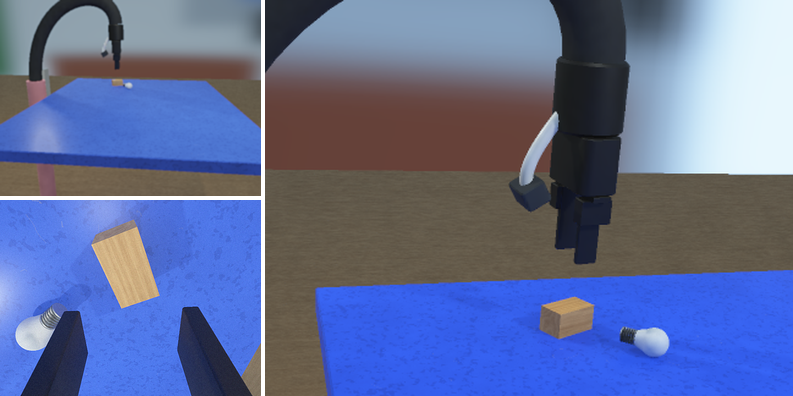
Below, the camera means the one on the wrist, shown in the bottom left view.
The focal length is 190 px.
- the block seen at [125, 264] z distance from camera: 125 millimeters
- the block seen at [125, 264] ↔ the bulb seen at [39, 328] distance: 90 millimeters
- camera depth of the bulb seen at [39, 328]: 153 millimeters
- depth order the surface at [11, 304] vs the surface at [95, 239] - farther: The surface at [11, 304]
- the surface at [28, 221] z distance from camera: 134 millimeters
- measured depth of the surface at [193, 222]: 141 millimeters
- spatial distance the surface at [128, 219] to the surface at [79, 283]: 66 millimeters
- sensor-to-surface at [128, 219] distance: 137 millimeters
